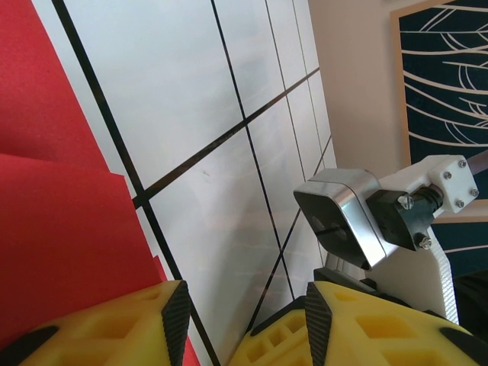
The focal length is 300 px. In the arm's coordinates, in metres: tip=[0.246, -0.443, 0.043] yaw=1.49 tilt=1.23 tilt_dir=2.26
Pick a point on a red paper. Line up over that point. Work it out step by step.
Red paper: pixel (75, 253)
Going straight down, the gripper lands at: (158, 289)
Offset right in the image ≈ -0.038 m
Offset up in the image ≈ 0.012 m
Image right, in the arm's axes = (cos(yaw), sin(yaw)) = (cos(1.49), sin(1.49)) = (0.081, 0.997)
Image up, in the arm's axes = (-sin(yaw), cos(yaw)) = (-0.997, 0.081)
Move = offset right · image right + offset up · image up = -0.038 · (0.081, 0.997) + 0.012 · (-0.997, 0.081) = (-0.015, -0.037) m
Target = tip + move = (0.246, -0.443) + (-0.015, -0.037) = (0.231, -0.480) m
Length of the move = √((-0.015)² + (-0.037)²) = 0.040 m
Lined up before moving (within 0.02 m)? 0.040 ≥ 0.02, so no
